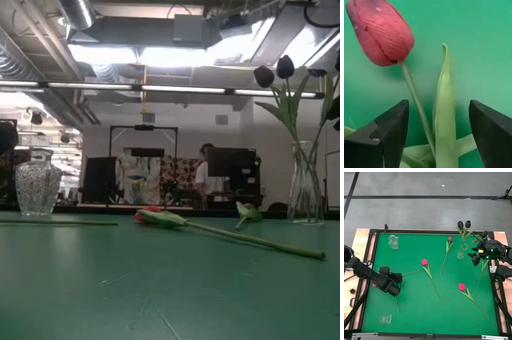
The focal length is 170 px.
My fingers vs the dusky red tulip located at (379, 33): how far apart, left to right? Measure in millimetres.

32mm to the left

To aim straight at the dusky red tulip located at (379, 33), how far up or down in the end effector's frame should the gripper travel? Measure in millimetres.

47mm up

